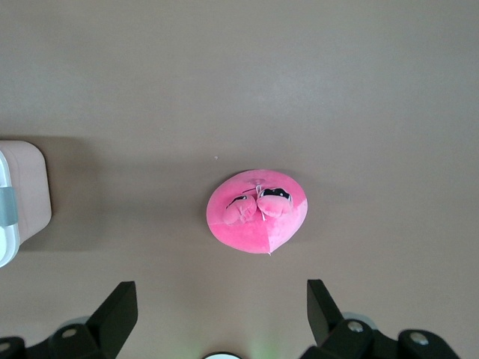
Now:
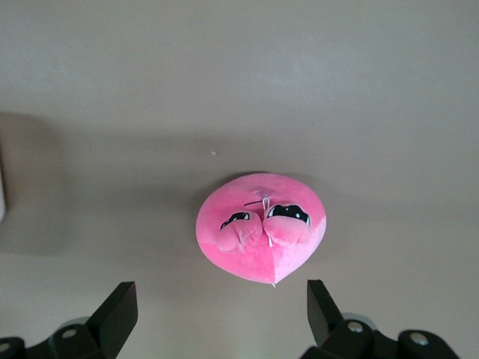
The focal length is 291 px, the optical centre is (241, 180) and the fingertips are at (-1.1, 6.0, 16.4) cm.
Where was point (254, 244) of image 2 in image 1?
[251, 218]
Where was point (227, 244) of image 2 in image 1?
[232, 218]
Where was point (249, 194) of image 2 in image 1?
[246, 184]
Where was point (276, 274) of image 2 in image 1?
[270, 242]
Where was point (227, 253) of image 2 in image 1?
[232, 227]
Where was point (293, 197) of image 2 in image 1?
[279, 184]
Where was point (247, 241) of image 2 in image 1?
[246, 214]
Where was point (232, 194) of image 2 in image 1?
[233, 185]
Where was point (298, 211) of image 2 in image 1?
[281, 191]
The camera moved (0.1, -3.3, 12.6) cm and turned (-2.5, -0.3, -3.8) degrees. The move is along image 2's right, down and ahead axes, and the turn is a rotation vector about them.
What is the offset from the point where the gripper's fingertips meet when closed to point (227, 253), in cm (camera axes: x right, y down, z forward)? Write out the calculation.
Same point in image 1: (232, 227)
Lens distortion: small
Corrected for the turn = (232, 227) rotated by (2.5, 0.3, 3.8) degrees = (231, 213)
Disparity in y = 213 - 253 = -40 px
Pixels from centre = 213 - 180 = 33 px
Depth = (focal length × move down - pixels from centre × move ahead) / disparity = (291 × (-3.3) - 33 × 12.6) / (-40) = (-960.3 - 415.8) / (-40) = -1376.1 / (-40) = 34.4 cm
Right of the camera = (x - centre x) × depth / focal length = (227 - 241) × 34.4 / 291 = -1.7 cm
Down from the camera = (y - centre y) × depth / focal length = (253 - 180) × 34.4 / 291 = 8.6 cm
Offset = (right, down, depth) - fingertips = (-1.7, 8.6, 34.4) - (-1.1, 6.0, 16.4) = (-0.6, 2.6, 18.0) cm
Between the fingers? no
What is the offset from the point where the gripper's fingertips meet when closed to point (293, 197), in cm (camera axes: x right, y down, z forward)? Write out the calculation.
Same point in image 1: (279, 184)
Lens distortion: small
Corrected for the turn = (279, 184) rotated by (2.5, 0.3, 3.8) degrees = (281, 174)
Disparity in y = 174 - 197 = -23 px
Pixels from centre = 174 - 180 = -6 px
Depth = (focal length × move down - pixels from centre × move ahead) / disparity = (291 × (-3.3) - (-6) × 12.6) / (-23) = (-960.3 - (-75.6)) / (-23) = -884.7 / (-23) = 38.5 cm
Right of the camera = (x - centre x) × depth / focal length = (293 - 241) × 38.5 / 291 = 6.9 cm
Down from the camera = (y - centre y) × depth / focal length = (197 - 180) × 38.5 / 291 = 2.2 cm
Offset = (right, down, depth) - fingertips = (6.9, 2.2, 38.5) - (-1.1, 6.0, 16.4) = (8.0, -3.8, 22.1) cm
Between the fingers? no
